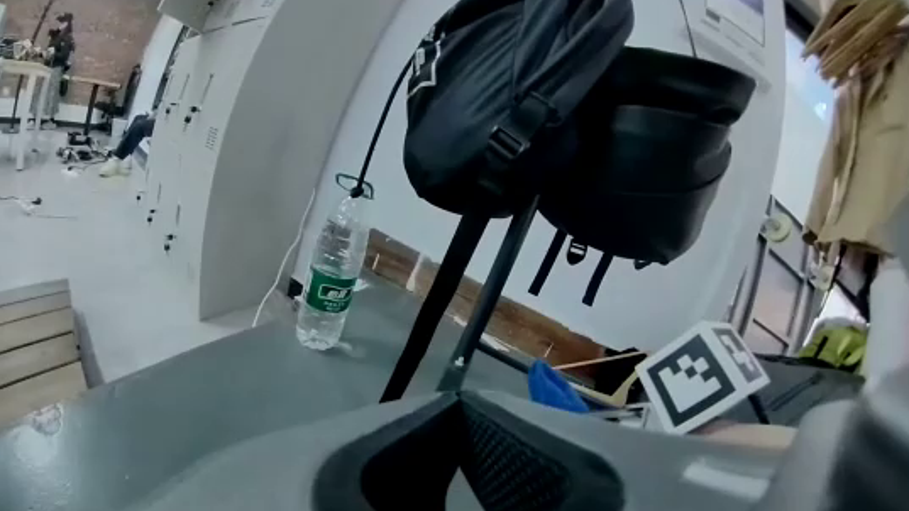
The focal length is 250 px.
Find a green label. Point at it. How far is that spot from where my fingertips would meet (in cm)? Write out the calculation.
Where the fingertips would meet: at (478, 390), depth ~ 11.0 cm
Green label: at (330, 286), depth ~ 40.9 cm
Forward = object depth - fingertip depth = 40.9 - 11.0 = 29.9 cm
Right of the fingertips ~ -23.0 cm
Down from the fingertips ~ -3.0 cm
Straight-line distance = sqrt(forward**2 + right**2 + down**2) = sqrt(29.9**2 + (-23.0)**2 + (-3.0)**2) = 37.8 cm
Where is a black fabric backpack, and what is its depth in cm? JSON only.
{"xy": [512, 78], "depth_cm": 21.2}
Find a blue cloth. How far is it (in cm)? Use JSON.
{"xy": [556, 390], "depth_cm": 27.2}
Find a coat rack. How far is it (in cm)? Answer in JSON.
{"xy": [498, 286], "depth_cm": 30.6}
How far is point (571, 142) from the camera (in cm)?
21.9
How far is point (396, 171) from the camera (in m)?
0.85
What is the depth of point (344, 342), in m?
0.51
